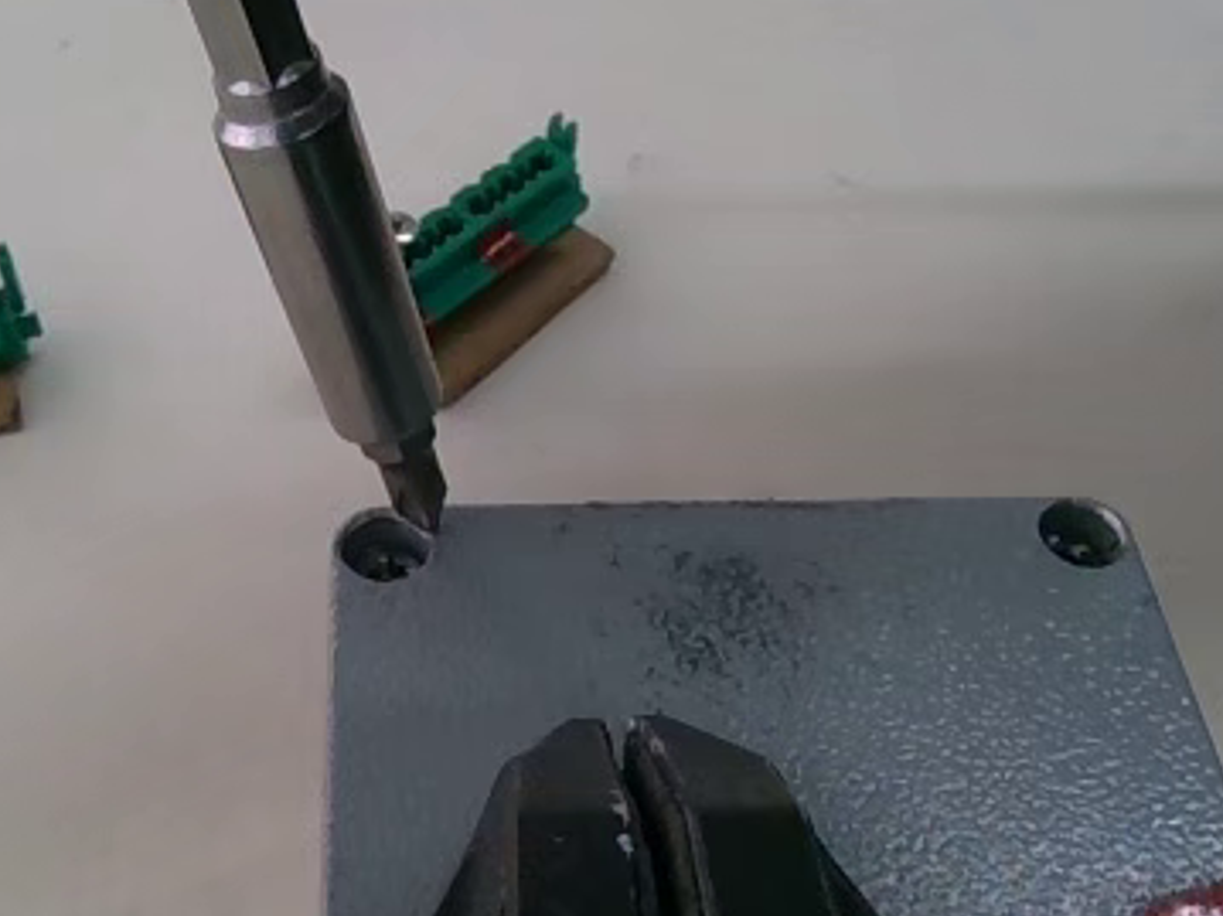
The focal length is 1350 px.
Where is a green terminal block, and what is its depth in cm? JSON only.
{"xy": [526, 202], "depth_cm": 20.3}
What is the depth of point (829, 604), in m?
0.115
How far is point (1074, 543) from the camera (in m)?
0.124
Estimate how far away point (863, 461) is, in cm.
20.1
